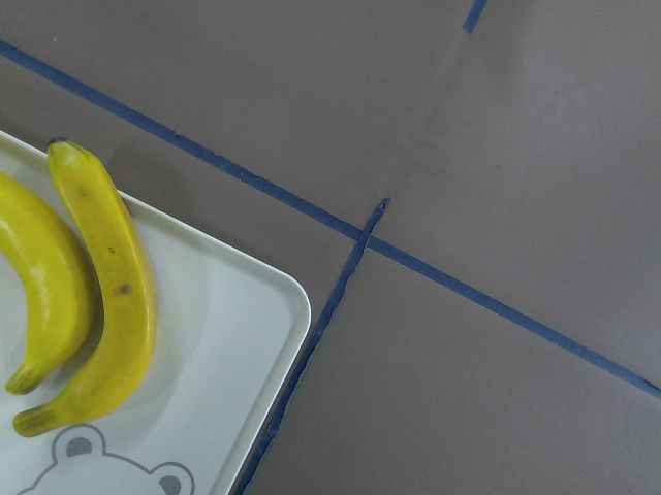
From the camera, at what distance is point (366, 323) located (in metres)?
0.38

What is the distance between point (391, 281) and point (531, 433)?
0.577 feet

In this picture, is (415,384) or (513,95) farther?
(513,95)

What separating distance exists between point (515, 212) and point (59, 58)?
0.38 meters

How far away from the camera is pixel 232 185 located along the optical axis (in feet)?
1.21

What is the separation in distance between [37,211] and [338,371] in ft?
0.79

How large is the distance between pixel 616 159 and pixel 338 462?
1.186 ft

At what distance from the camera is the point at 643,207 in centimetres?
44.0

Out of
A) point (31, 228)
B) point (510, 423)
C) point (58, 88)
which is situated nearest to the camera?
point (31, 228)

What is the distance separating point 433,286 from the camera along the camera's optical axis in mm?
395

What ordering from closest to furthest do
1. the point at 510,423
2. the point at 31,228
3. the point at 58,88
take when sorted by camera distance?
1. the point at 31,228
2. the point at 58,88
3. the point at 510,423

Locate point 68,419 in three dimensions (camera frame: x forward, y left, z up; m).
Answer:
(0.310, 0.170, -0.110)

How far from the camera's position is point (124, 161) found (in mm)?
356

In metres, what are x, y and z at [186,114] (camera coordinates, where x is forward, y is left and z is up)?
(0.367, 0.110, 0.104)

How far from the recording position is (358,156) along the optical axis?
391mm

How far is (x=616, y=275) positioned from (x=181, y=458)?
1.292 feet

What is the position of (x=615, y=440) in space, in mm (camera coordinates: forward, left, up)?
(417, -248, -167)

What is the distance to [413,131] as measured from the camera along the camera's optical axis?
402 millimetres

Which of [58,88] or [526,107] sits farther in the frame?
[526,107]

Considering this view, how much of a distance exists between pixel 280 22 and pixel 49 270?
0.26 meters

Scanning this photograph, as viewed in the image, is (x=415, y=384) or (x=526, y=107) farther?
(x=526, y=107)

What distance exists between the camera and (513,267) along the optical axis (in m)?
0.41

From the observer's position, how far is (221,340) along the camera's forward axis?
357mm
